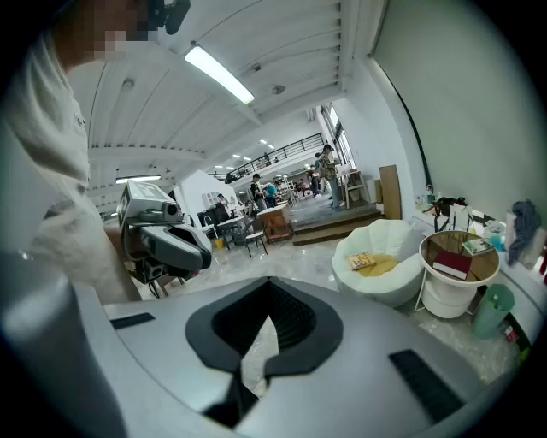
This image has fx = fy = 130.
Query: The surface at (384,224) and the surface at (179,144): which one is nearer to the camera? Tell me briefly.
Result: It looks like the surface at (384,224) is nearer.
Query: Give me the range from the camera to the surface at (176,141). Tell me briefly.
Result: 2.22 m.
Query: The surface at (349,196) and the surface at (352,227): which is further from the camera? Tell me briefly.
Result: Looks like the surface at (349,196).
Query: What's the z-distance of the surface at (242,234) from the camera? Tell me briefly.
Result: Somewhere near 3.06 m.
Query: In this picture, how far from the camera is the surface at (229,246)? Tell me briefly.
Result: Depth: 3.70 m.
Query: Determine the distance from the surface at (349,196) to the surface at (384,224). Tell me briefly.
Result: ~2.67 m
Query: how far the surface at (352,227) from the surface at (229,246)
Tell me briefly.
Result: Around 3.25 m.
